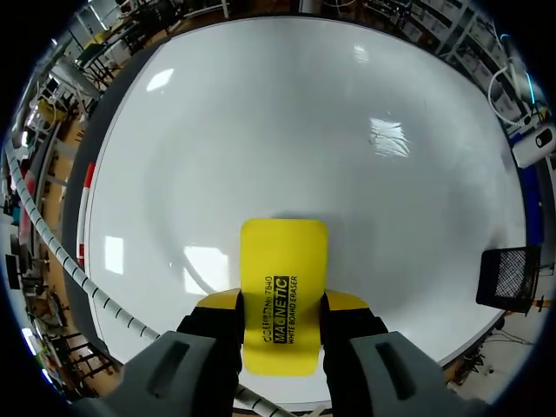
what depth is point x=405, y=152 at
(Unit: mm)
143 mm
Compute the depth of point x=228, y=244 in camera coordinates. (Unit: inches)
5.1 in
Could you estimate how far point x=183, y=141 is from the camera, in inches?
5.8 in
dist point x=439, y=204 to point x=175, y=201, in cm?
24.7 cm
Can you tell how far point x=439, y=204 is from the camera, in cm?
13.3 cm
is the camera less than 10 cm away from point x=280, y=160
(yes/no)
no
